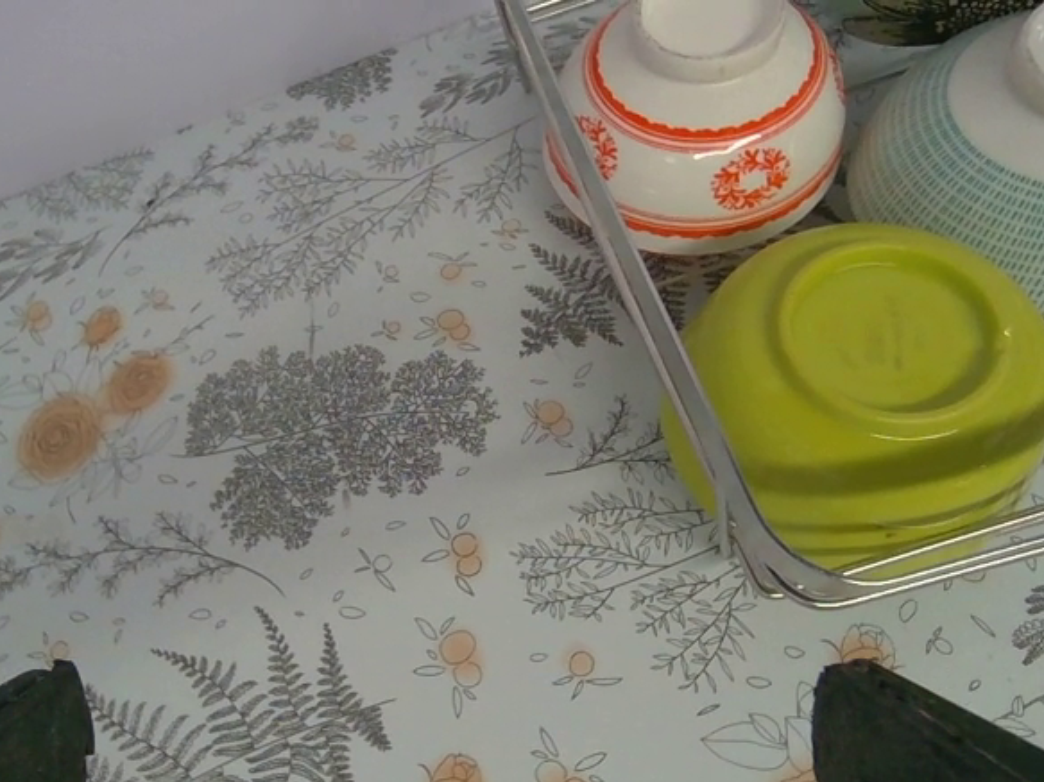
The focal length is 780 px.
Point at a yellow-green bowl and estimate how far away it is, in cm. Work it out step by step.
Location: (867, 339)
Opposite edges: (818, 229), (952, 529)
Apparent size = sqrt((952 - 818)^2 + (529 - 229)^2) = 329 px
Physical size ≈ 9.2 cm
Distance = focal length * physical size / apparent size = 780 * 9.2 / 329 = 21.8 cm
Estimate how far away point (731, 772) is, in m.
0.24
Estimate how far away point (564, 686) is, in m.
0.26
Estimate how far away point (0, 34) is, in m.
0.33
